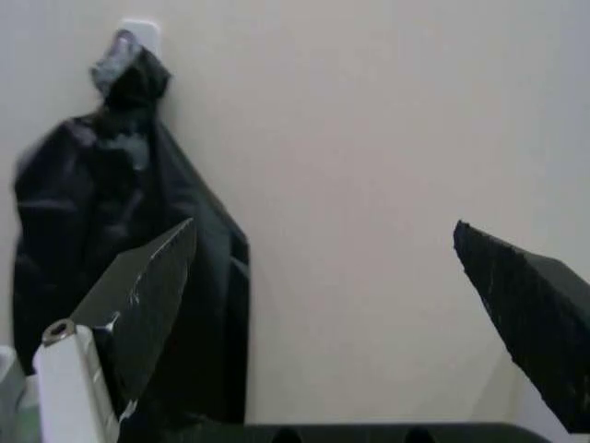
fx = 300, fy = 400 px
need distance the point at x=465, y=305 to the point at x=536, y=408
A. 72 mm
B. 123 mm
B

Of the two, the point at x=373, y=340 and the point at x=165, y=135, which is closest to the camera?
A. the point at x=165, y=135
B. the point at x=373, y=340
A

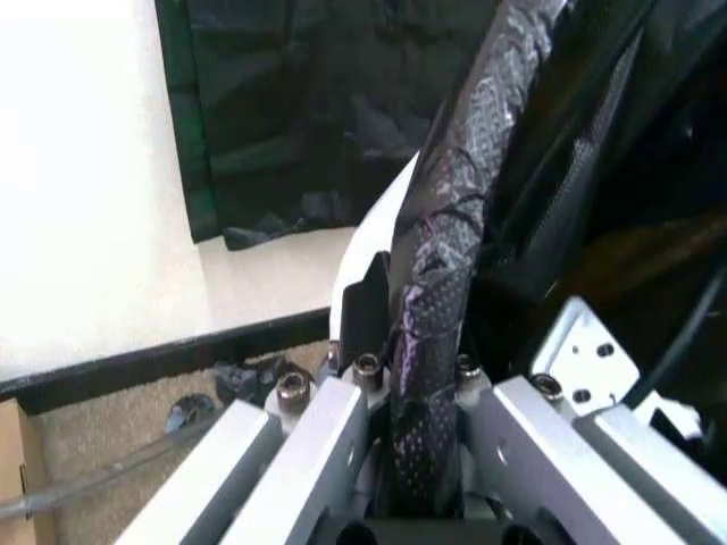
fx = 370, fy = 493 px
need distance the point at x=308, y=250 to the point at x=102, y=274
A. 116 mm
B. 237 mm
B

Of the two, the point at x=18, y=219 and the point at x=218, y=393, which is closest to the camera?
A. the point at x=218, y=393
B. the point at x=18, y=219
B

